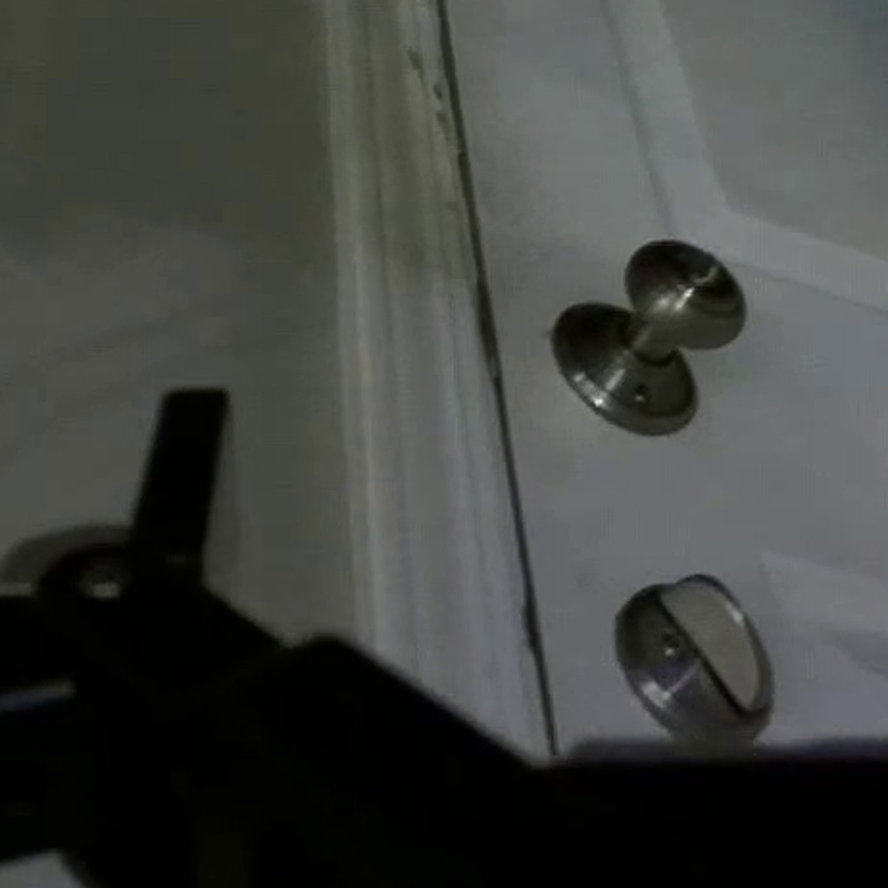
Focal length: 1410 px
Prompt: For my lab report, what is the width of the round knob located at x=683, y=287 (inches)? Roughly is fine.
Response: 2 in or so.

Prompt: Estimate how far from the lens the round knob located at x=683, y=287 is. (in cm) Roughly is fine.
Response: 57 cm.

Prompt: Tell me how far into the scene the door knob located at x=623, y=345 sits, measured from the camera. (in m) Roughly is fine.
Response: The door knob located at x=623, y=345 sits about 0.60 m away.

